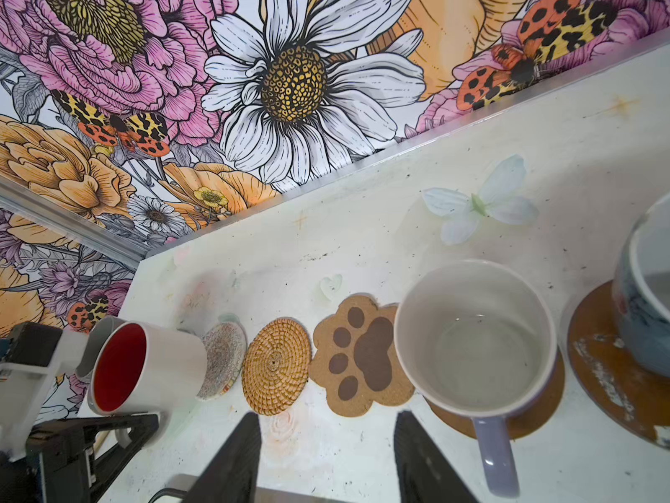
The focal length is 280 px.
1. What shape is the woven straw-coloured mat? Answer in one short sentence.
It is round.
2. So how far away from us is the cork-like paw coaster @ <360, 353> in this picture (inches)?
About 11.5 in.
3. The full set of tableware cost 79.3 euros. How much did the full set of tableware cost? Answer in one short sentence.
It cost 79.3 euros.
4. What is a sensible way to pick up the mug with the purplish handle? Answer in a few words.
Keep it upright, grip the handle
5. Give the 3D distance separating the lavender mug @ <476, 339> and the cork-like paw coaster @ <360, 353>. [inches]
About 4.4 in.
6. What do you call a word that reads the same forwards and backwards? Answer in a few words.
It's a palindrome
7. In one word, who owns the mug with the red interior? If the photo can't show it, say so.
Unknown
